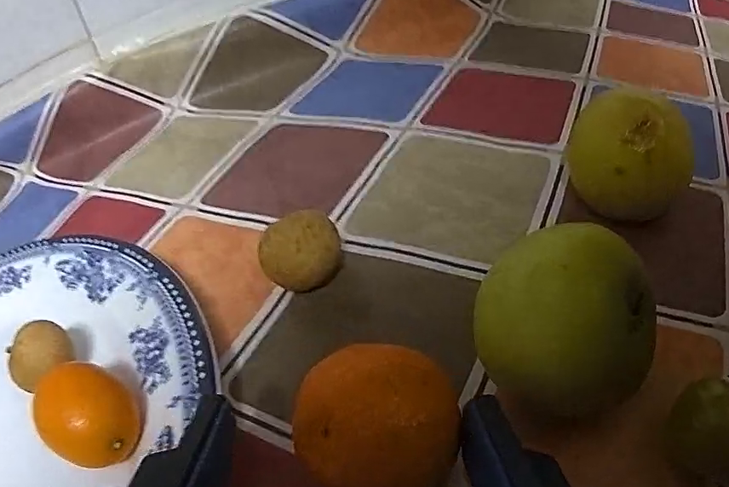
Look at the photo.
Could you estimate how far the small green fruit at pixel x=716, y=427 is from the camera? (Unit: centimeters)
The camera is 9.7 cm from the small green fruit at pixel x=716, y=427.
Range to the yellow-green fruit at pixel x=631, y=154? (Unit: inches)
The yellow-green fruit at pixel x=631, y=154 sits about 5.8 in away.
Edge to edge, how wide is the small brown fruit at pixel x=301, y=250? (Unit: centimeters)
It's about 2.8 cm across.
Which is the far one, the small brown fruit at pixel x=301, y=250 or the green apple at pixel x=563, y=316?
Farther: the small brown fruit
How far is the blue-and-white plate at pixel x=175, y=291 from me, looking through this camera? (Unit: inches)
Approximately 6.9 in.
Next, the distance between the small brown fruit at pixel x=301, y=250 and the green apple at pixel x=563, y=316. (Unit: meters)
0.090 m or so.
